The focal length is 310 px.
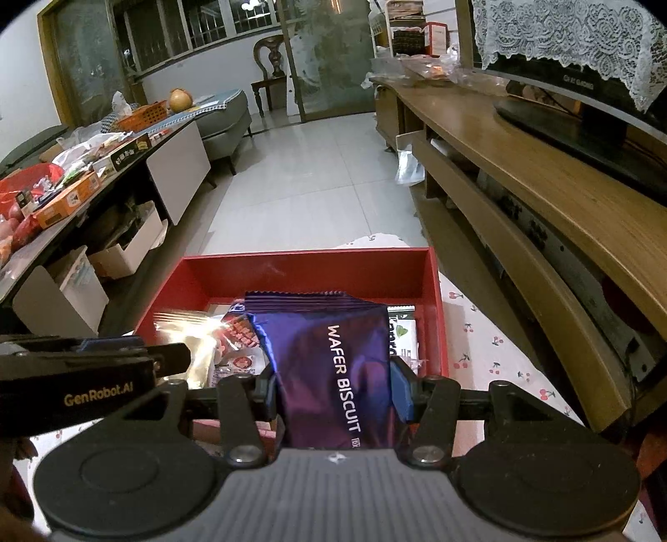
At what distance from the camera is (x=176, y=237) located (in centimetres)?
114.1

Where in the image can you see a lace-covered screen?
(563, 63)

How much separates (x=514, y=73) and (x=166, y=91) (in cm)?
381.1

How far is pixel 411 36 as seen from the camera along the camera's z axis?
0.994 m

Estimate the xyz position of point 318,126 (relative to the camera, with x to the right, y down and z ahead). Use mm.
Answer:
(-131, -1201, 2062)

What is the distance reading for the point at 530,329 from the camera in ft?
1.437

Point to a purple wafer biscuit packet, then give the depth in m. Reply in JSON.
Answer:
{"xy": [334, 355], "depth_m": 0.123}

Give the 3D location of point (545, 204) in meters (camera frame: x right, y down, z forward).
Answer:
(0.200, -0.082, 0.241)

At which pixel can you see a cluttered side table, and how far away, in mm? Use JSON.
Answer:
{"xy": [84, 167], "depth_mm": 705}

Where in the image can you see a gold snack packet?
(184, 329)

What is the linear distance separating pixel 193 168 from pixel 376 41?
1.333m

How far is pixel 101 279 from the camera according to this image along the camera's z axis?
719mm

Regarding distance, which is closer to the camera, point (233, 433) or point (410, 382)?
point (233, 433)

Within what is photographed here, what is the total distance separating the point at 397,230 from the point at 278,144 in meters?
1.367

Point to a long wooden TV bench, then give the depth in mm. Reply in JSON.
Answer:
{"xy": [542, 175], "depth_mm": 280}

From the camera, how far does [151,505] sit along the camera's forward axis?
0.036 metres

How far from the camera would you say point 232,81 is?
2.833 meters

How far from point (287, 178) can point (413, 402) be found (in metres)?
1.432

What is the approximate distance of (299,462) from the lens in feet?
0.176

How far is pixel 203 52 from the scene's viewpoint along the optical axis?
2.551 meters

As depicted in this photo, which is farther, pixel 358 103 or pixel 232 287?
pixel 358 103

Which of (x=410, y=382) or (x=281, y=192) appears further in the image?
(x=281, y=192)

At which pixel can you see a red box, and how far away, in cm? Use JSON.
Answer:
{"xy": [309, 261], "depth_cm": 31.6}
